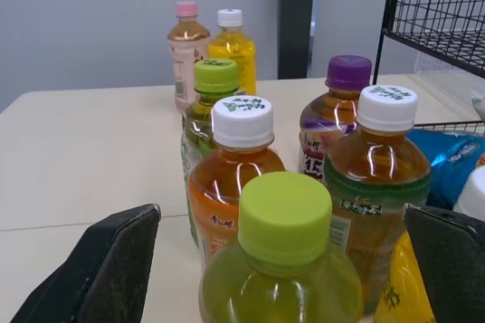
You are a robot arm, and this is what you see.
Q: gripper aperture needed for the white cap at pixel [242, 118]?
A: Something like 2.9 cm.
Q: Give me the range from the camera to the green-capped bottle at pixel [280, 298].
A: Around 11.5 cm.
